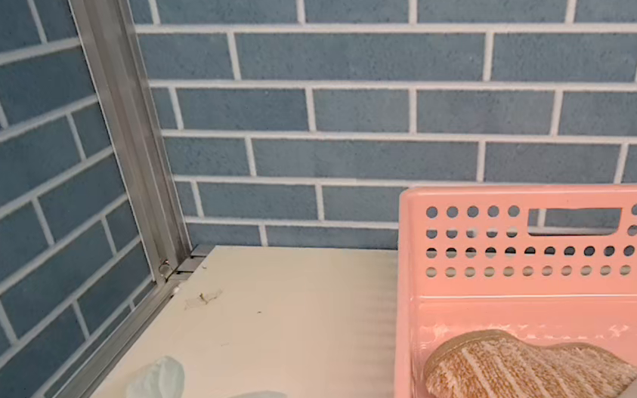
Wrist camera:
From the viewpoint of this photo, the spot at pixel (465, 12) is 15.6 in away.
From where the picture was taken, the spot at pixel (370, 116) is about 17.5 in away.
Measured from the camera, the spot at pixel (385, 125) is 17.5 in away.
Depth-wise, of the spot at pixel (249, 64) and the spot at pixel (208, 368), the nearer is the spot at pixel (208, 368).
The range from the camera to the spot at pixel (631, 94) is 14.9 in.
The real-world distance between the spot at pixel (465, 12) and the spot at pixel (249, 64) is approximately 7.2 in.
Relative to the camera, the spot at pixel (188, 393) sits at a depth of 13.3 in.
The straight-line distance between the spot at pixel (370, 116) and the spot at pixel (385, 125) is 0.6 in.
